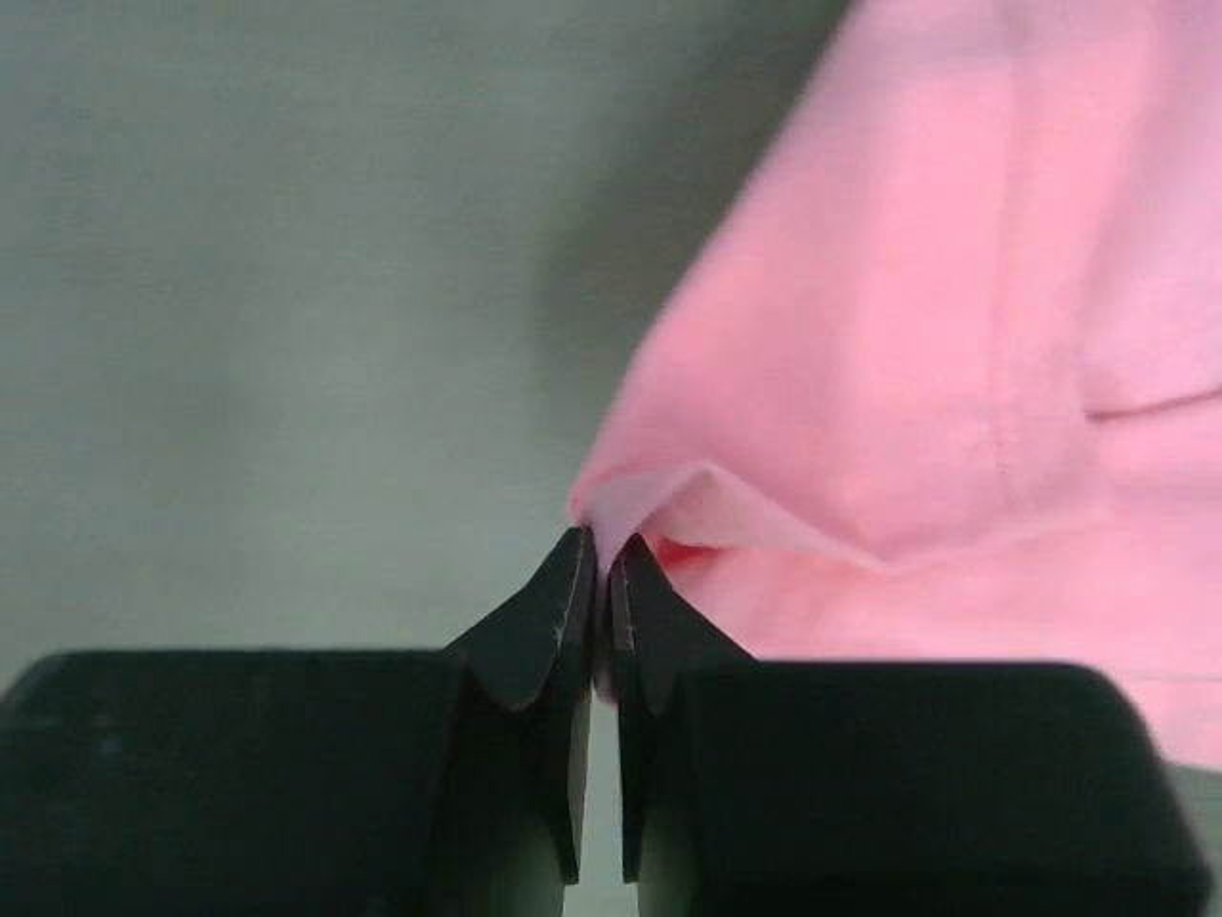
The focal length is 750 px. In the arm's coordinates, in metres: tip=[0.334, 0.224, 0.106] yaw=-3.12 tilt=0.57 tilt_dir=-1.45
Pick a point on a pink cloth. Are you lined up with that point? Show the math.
Pink cloth: at (806, 363)
Spot straight below the gripper: (616, 464)
Error right in the picture ≈ 0.049 m
Error up in the picture ≈ 0.027 m
Picture right, in the arm's axes = (cos(yaw), sin(yaw)) = (cos(-3.12), sin(-3.12)) = (-1.000, -0.022)
Picture up, in the arm's axes = (-sin(yaw), cos(yaw)) = (0.022, -1.000)
Move = error right × picture right + error up × picture up = 0.049 × (-1.000, -0.022) + 0.027 × (0.022, -1.000) = (-0.048, -0.028) m
Target = tip + move = (0.334, 0.224) + (-0.048, -0.028) = (0.286, 0.196) m
Length of the move = √((-0.048)² + (-0.028)²) = 0.056 m
Lined up (within 0.02 m)? 0.056 ≥ 0.02, so no
